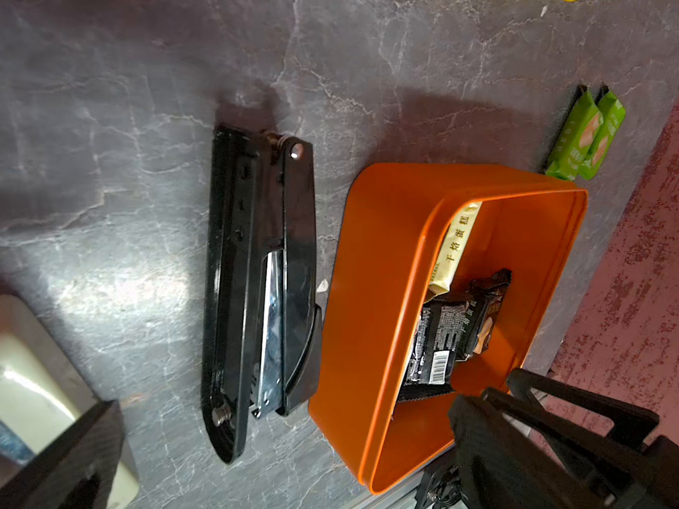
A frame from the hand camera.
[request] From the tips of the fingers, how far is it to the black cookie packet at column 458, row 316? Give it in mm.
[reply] The gap is 204 mm.
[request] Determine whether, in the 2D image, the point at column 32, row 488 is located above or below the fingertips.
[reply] The point at column 32, row 488 appears below the fingertips in the 2D image.
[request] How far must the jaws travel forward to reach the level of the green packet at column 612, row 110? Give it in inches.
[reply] About 11.3 in along the axis.
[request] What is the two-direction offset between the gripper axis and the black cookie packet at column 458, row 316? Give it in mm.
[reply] Move the gripper 125 mm to the right and 87 mm down.
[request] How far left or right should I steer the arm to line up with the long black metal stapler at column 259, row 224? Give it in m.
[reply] Roughly 0.011 m to the left.
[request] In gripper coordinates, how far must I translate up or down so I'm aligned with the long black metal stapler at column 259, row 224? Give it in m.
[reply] Shift 0.024 m up.
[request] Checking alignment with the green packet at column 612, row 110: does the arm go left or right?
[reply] It's right for the green packet at column 612, row 110.
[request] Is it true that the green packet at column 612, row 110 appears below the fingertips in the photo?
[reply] No.
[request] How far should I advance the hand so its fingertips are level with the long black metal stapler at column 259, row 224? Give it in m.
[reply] It's 0.060 m.
